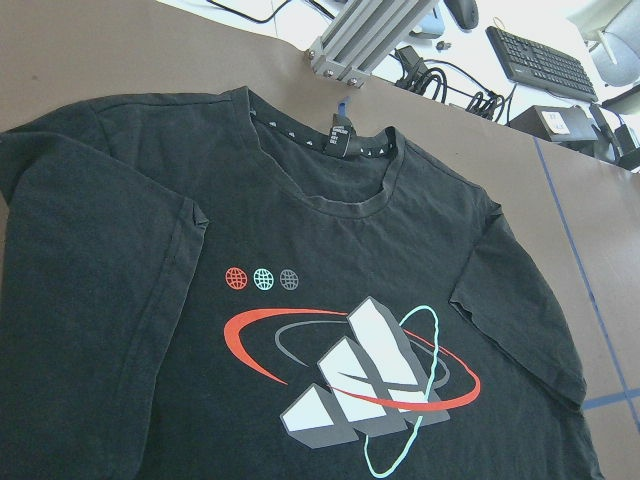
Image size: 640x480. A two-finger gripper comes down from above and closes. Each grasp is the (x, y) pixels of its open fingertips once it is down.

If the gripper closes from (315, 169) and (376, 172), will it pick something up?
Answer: No

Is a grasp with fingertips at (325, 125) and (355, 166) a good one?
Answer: Yes

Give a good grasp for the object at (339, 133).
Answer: [[332, 123], [348, 166]]

